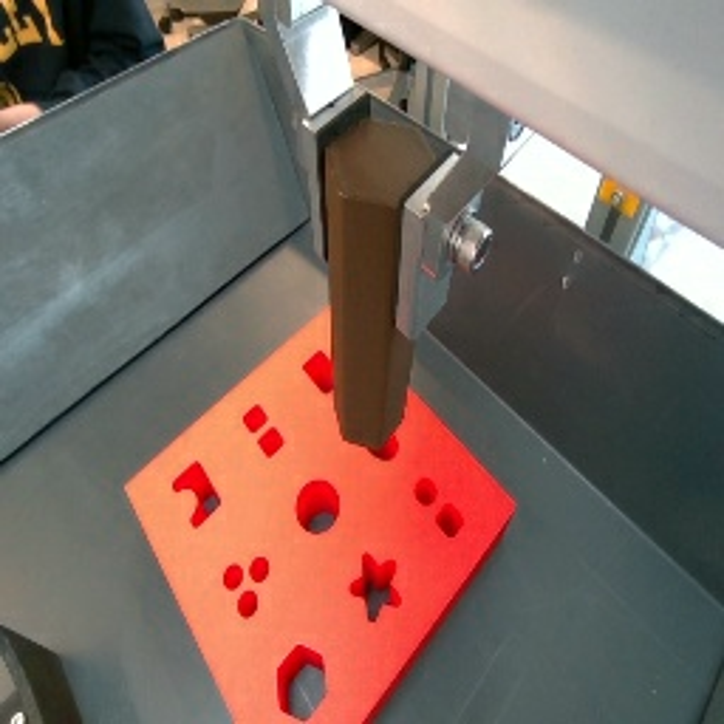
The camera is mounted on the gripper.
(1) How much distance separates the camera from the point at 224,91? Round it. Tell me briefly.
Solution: The point at 224,91 is at a depth of 21 inches.
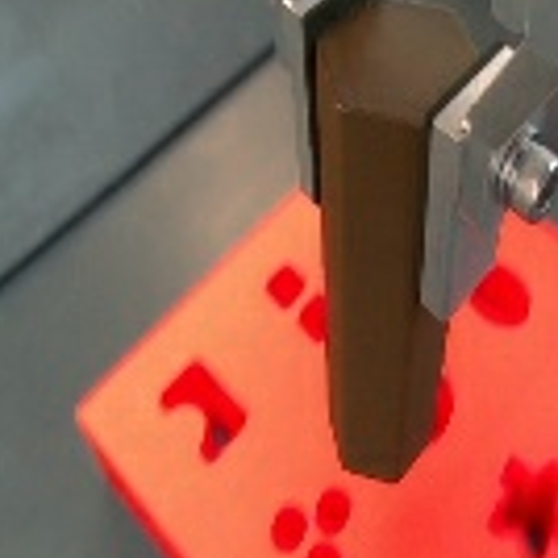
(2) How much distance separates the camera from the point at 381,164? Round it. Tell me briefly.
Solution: The point at 381,164 is at a depth of 5 inches.
